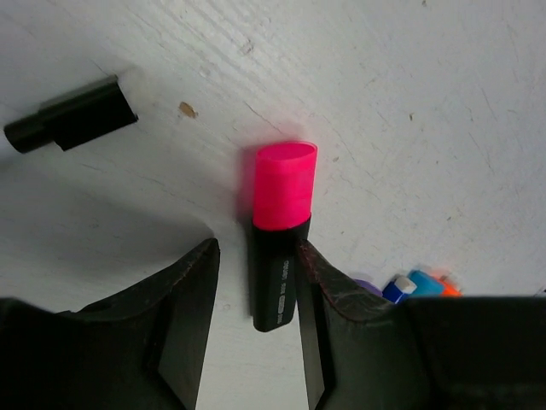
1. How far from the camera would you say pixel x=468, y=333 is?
Roughly 0.032 meters
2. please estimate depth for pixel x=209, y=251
Roughly 0.129 meters
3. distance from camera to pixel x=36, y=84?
Roughly 0.093 meters
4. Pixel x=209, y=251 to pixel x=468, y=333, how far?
Roughly 0.105 meters
